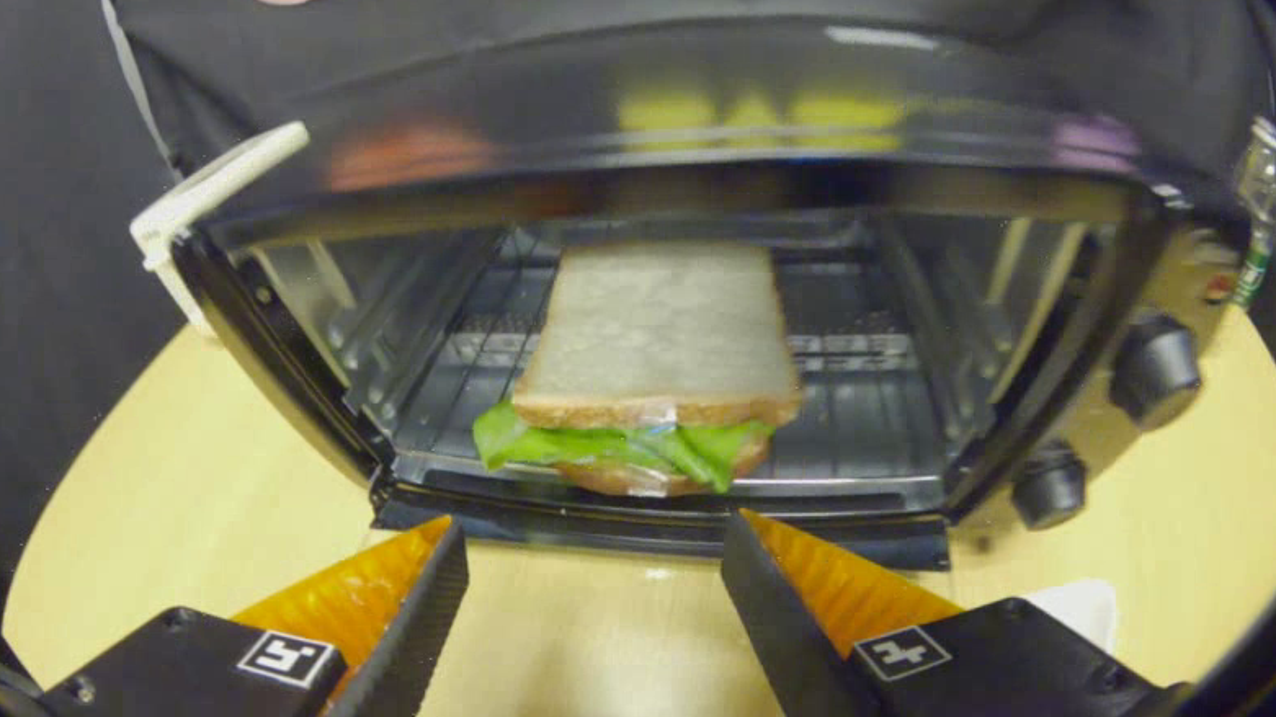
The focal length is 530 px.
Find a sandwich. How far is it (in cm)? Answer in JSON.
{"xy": [651, 404], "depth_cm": 20.5}
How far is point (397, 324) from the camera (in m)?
0.268
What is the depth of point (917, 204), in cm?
9.6
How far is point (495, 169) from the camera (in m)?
0.124
